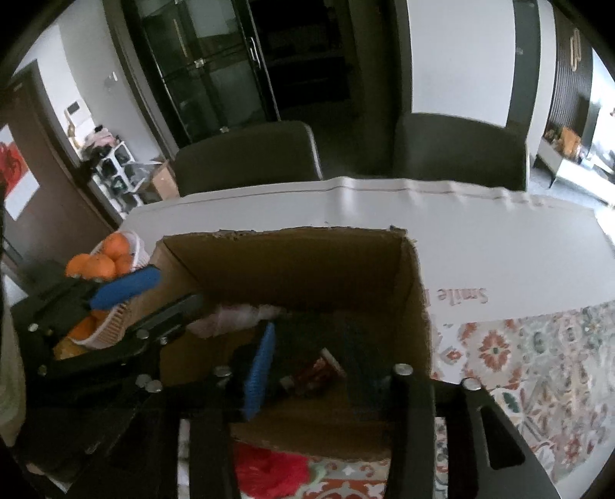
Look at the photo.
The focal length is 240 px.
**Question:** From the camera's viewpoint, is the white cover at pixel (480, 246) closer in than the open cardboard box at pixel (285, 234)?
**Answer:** nope

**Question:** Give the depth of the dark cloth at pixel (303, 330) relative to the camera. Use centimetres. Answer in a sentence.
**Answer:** The z-distance from the camera to the dark cloth at pixel (303, 330) is 26.4 cm.

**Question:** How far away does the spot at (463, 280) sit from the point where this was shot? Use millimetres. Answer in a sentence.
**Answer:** The camera is separated from the spot at (463, 280) by 286 mm.

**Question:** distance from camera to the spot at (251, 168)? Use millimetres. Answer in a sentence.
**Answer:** The spot at (251, 168) appears at a camera distance of 476 mm.

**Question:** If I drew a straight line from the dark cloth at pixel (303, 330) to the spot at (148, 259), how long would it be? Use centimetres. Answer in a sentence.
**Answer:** A string stretched from the dark cloth at pixel (303, 330) to the spot at (148, 259) would measure 34.4 cm.

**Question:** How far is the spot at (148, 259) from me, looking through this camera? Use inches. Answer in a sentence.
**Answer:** The distance between the lens and the spot at (148, 259) is 15.2 in.

